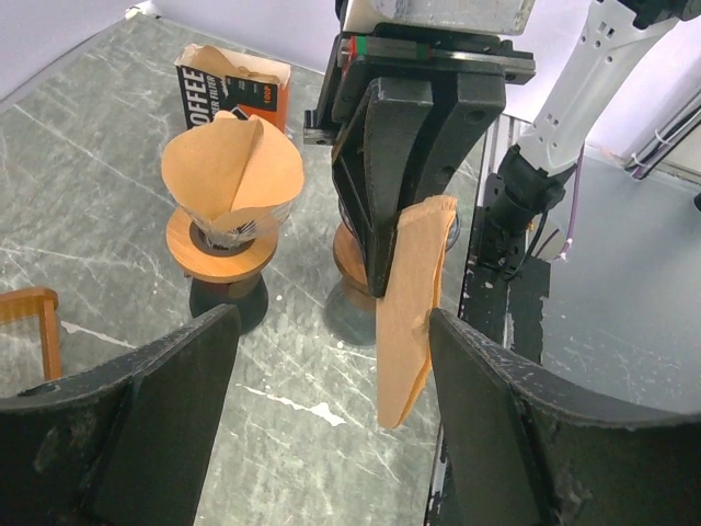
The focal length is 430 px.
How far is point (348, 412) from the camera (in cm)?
46.7
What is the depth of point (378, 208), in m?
0.201
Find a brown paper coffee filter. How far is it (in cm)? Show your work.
Location: (203, 167)
Opposite edges: (185, 207), (223, 118)
Size in the image = √((223 - 185)² + (207 - 118)²) = 97 px
True size ≈ 7.4 cm
Distance = focal length × true size / size in the image = 430 × 7.4 / 97 = 32.8 cm
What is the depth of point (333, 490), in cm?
42.2
